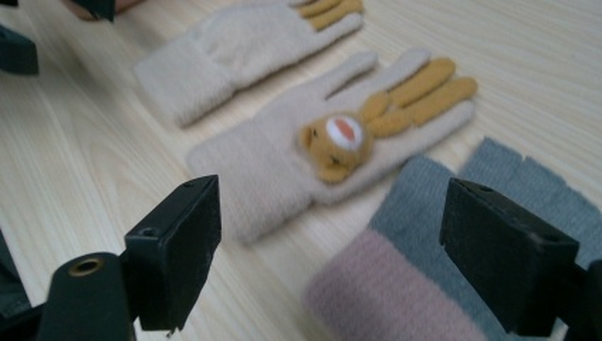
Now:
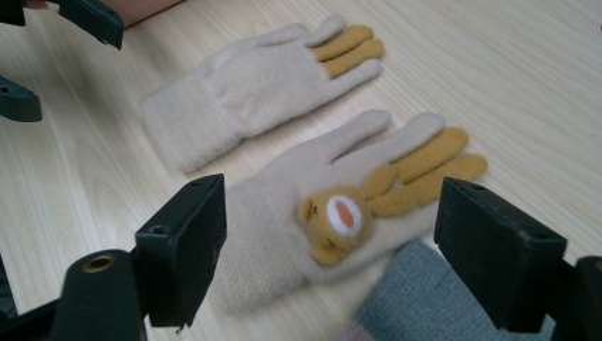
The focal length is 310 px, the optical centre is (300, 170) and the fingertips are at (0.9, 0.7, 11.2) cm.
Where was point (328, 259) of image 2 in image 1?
[333, 176]
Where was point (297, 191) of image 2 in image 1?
[295, 124]
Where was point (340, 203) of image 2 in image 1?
[339, 120]
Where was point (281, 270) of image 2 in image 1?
[288, 191]
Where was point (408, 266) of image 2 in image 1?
[414, 178]
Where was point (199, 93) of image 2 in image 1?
[190, 52]
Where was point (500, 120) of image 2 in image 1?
[483, 52]
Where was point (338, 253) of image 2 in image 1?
[343, 171]
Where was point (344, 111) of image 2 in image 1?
[332, 60]
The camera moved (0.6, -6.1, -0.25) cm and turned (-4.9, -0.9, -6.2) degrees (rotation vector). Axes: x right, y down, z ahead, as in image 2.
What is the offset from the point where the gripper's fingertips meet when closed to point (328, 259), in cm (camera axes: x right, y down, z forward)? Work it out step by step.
In image 1: (333, 176)
Lens distortion: small
With the camera's turn undone = (333, 176) rotated by (4.9, 0.9, 6.2) degrees = (339, 153)
Shift in y = 153 - 259 = -106 px
Pixels from centre = 153 - 170 = -17 px
Depth = (focal length * move down - pixels from centre * move ahead) / shift = (310 * (-6.1) - (-17) * (-0.25)) / (-106) = (-1891 - 4.25) / (-106) = -1895.25 / (-106) = 17.9 cm
Right of the camera = (x - centre x) * depth / focal length = (328 - 300) * 17.9 / 310 = 1.6 cm
Down from the camera = (y - centre y) * depth / focal length = (259 - 170) * 17.9 / 310 = 5.1 cm
From the fingertips = (right, down, depth) - fingertips = (1.6, 5.1, 17.9) - (0.9, 0.7, 11.2) = (0.7, 4.4, 6.7) cm
Between the fingers? no
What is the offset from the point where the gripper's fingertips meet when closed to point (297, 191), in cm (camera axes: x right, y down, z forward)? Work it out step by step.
In image 1: (295, 124)
Lens distortion: small
With the camera's turn undone = (295, 124) rotated by (4.9, 0.9, 6.2) degrees = (306, 97)
Shift in y = 97 - 191 = -94 px
Pixels from centre = 97 - 170 = -73 px
Depth = (focal length * move down - pixels from centre * move ahead) / shift = (310 * (-6.1) - (-73) * (-0.25)) / (-94) = (-1891 - 18.25) / (-94) = -1909.25 / (-94) = 20.3 cm
Right of the camera = (x - centre x) * depth / focal length = (297 - 300) * 20.3 / 310 = -0.2 cm
Down from the camera = (y - centre y) * depth / focal length = (191 - 170) * 20.3 / 310 = 1.4 cm
From the fingertips = (right, down, depth) - fingertips = (-0.2, 1.4, 20.3) - (0.9, 0.7, 11.2) = (-1.1, 0.7, 9.1) cm
Between the fingers? no
